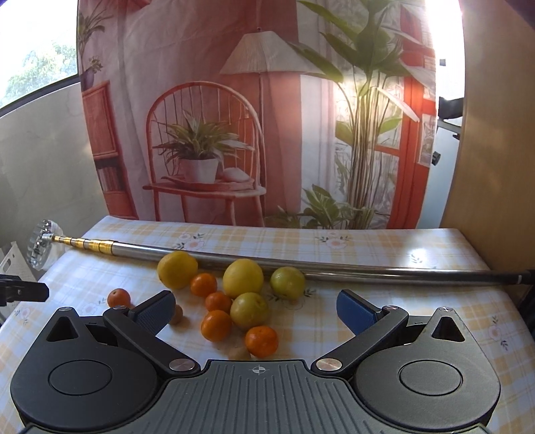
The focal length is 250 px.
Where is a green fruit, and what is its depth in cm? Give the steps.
Position in the image: (249, 309)
Endpoints: (230, 317), (266, 303)
Apparent size = sqrt((266 - 230)**2 + (317 - 303)**2) = 39 px
Real size ~ 4.7 cm
Depth = focal length * real size / apparent size = 250 * 4.7 / 39 = 30.1 cm
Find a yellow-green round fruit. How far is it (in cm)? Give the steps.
Position in the image: (244, 276)
Endpoints: (222, 282), (262, 272)
Apparent size = sqrt((262 - 222)**2 + (282 - 272)**2) = 41 px
Real size ~ 5.4 cm
Depth = focal length * real size / apparent size = 250 * 5.4 / 41 = 32.9 cm
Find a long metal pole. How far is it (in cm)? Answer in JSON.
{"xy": [212, 261], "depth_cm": 38.2}
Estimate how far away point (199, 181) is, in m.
0.804
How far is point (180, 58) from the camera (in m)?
0.582
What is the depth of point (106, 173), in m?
0.875
